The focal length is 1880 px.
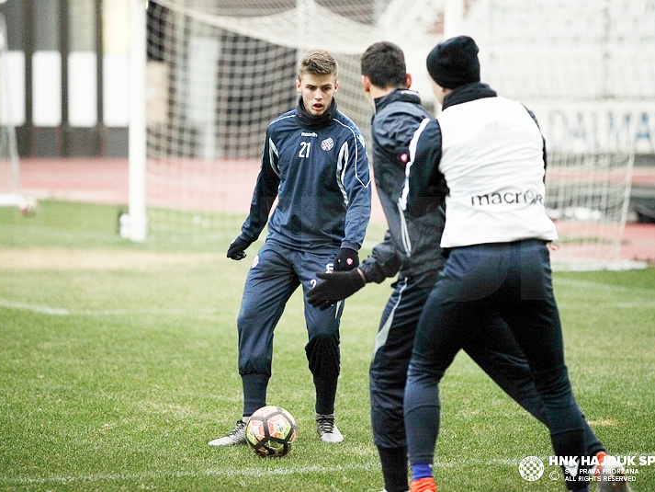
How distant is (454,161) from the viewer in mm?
7773

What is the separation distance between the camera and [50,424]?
36.5ft

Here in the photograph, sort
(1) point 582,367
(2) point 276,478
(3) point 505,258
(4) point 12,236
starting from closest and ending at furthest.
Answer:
(3) point 505,258 < (2) point 276,478 < (1) point 582,367 < (4) point 12,236

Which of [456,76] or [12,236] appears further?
[12,236]

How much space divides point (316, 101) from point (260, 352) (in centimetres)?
145

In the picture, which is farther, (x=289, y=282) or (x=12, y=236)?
(x=12, y=236)

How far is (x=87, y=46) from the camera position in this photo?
247ft

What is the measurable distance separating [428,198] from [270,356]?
114 inches

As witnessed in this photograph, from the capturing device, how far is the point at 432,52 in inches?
314

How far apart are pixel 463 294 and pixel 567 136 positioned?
19.5 meters

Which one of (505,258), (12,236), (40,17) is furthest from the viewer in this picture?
(40,17)

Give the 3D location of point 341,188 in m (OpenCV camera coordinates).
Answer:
(0.08, -0.33, 10.82)

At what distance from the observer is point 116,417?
37.7ft

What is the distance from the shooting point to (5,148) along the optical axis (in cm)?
5179

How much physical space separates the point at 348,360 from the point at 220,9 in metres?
50.4

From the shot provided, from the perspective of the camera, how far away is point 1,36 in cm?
4320

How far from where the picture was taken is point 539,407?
862 cm

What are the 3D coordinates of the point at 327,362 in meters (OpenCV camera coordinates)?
(0.00, 0.67, 10.77)

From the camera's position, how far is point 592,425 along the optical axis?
11.4 meters

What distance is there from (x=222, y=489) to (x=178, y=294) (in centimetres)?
1210

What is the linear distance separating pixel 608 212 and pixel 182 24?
33.9m

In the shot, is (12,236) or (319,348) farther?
(12,236)

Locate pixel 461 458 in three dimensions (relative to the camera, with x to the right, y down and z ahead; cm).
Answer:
(72, 114, 1007)
